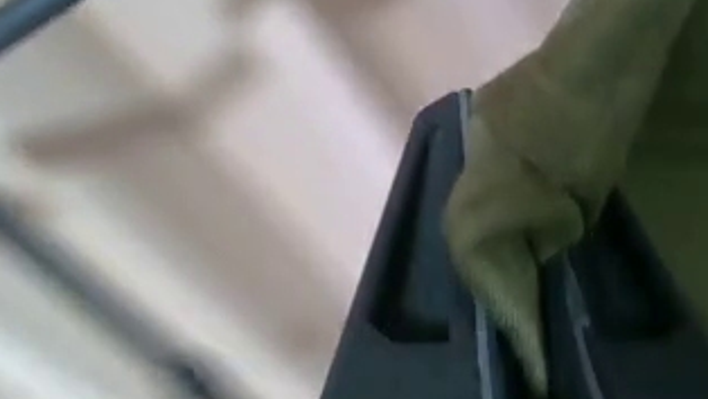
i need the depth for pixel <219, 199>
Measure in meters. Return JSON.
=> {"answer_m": 0.752}
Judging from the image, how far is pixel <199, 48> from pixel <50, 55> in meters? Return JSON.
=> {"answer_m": 0.118}
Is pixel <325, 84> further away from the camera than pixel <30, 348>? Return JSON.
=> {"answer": false}
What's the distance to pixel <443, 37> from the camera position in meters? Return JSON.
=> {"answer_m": 0.661}
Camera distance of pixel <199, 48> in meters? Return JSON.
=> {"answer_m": 0.663}
